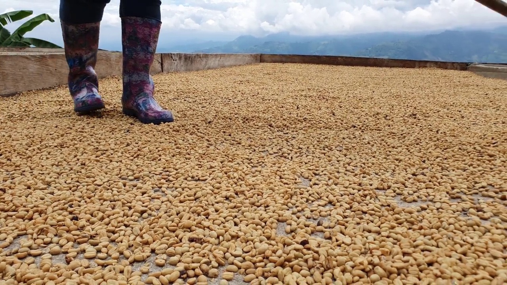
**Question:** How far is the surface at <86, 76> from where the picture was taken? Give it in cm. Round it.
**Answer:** Around 156 centimetres.

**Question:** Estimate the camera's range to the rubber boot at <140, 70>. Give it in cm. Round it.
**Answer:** Its depth is about 148 centimetres.

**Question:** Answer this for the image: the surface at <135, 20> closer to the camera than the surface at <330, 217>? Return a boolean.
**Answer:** false

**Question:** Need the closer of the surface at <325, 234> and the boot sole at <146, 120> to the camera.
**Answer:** The closer one is the surface at <325, 234>.

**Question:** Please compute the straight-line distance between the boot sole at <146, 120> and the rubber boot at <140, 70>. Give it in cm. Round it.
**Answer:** ~17 centimetres

